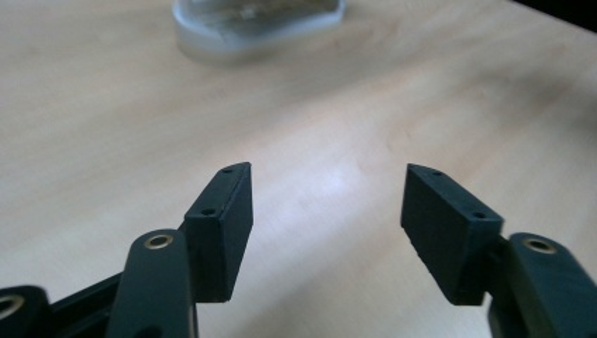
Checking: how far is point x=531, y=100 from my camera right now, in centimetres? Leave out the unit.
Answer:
26.5
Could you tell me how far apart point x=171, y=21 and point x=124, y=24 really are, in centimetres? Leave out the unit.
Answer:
3.9
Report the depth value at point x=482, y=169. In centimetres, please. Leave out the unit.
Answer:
20.1
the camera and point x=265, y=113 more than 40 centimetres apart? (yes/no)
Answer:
No
